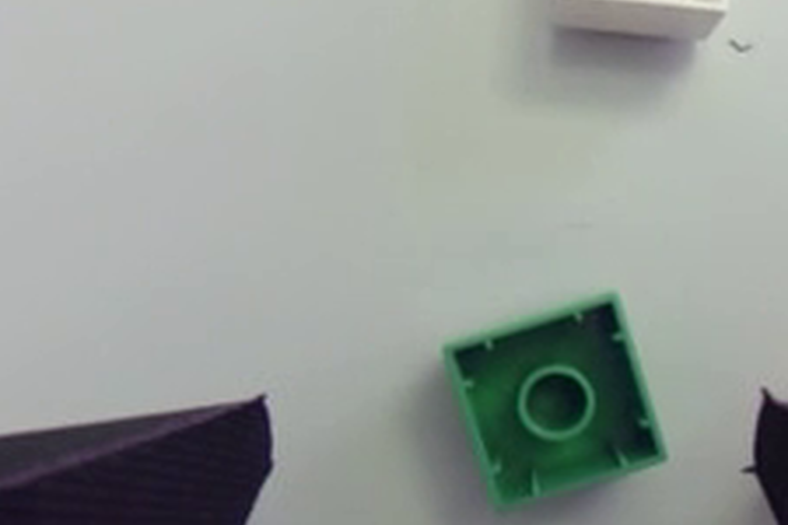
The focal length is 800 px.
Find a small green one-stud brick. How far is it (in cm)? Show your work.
Position in the image: (548, 376)
Endpoints: (469, 428), (640, 376)
Size in the image = √((640 - 469)² + (428 - 376)²) = 179 px
Real size ≈ 3.1 cm
Distance = focal length × real size / size in the image = 800 × 3.1 / 179 = 13.9 cm
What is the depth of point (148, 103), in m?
0.162
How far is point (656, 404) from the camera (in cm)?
15.4
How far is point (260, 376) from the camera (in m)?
0.156
